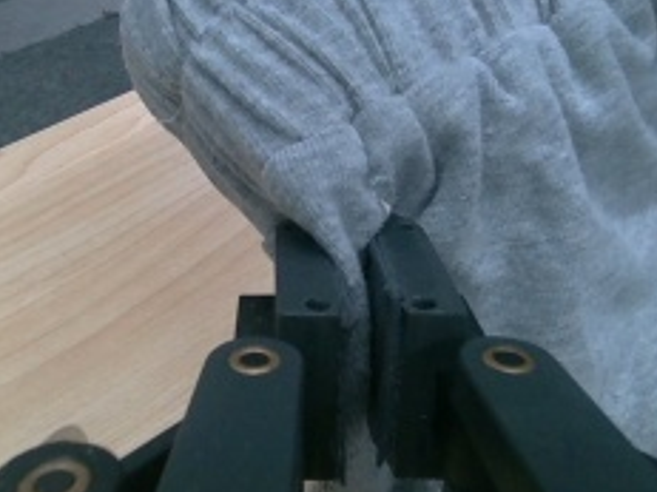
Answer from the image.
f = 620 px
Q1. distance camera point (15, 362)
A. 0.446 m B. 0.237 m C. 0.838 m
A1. B. 0.237 m

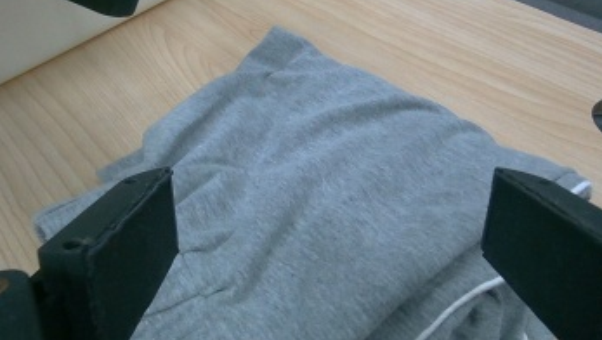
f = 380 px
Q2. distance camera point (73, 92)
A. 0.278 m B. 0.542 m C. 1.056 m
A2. A. 0.278 m

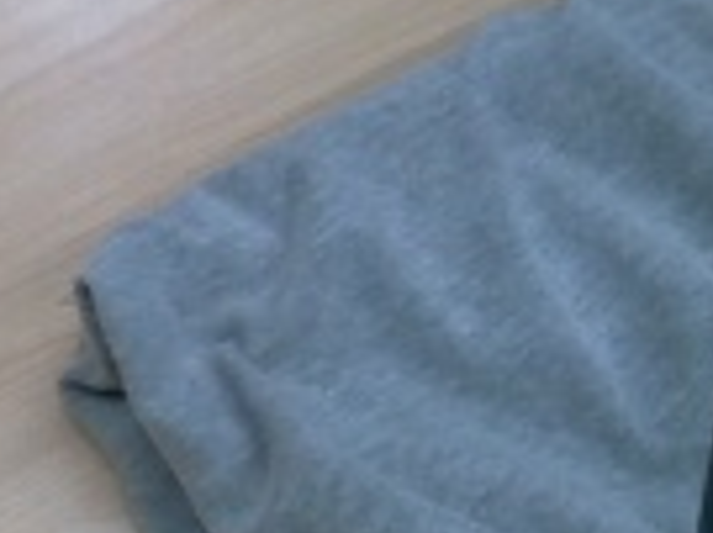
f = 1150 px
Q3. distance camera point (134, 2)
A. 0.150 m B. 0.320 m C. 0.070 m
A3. B. 0.320 m

